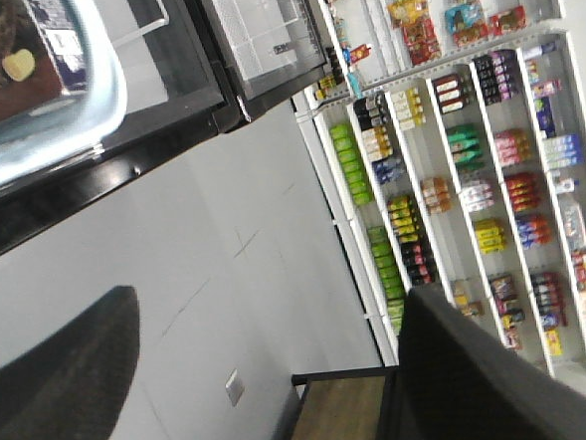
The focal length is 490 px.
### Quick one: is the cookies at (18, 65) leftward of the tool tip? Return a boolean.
True

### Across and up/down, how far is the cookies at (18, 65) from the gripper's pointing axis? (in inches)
6.2 to the left; 1.4 up

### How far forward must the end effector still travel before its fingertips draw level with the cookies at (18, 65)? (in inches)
8.6

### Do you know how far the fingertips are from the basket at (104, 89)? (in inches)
10.6

